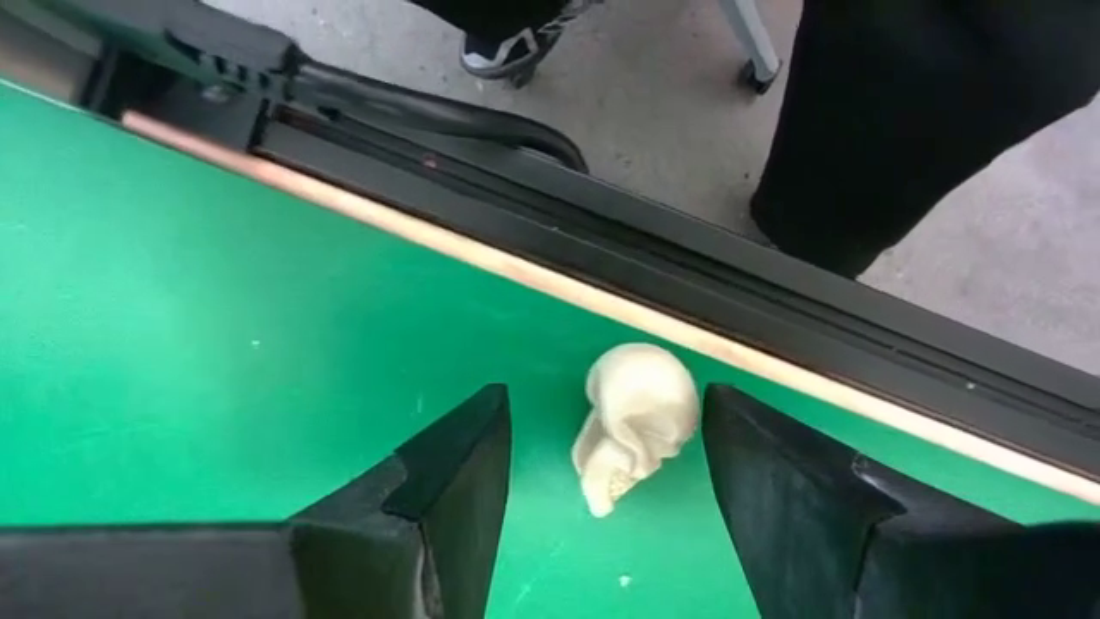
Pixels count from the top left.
How wide do my fingers need to spread to hold the small cream plastic skull at pixel (x=640, y=415)? Answer: 27 mm.
